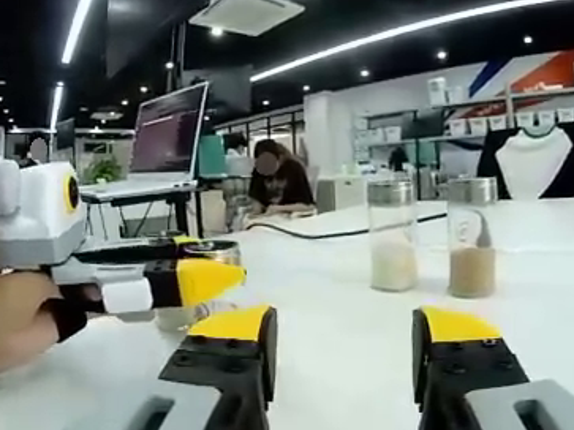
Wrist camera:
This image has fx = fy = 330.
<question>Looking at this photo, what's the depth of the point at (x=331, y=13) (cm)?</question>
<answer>Looks like 363.8 cm.</answer>
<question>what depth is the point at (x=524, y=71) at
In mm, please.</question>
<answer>Somewhere near 3785 mm.</answer>
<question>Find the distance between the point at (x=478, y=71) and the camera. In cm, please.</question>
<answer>Approximately 438.9 cm.</answer>
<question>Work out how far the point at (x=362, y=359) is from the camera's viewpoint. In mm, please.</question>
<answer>That's 231 mm.</answer>
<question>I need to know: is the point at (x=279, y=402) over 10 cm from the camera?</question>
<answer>Yes.</answer>
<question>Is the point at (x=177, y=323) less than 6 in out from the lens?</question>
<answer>No.</answer>
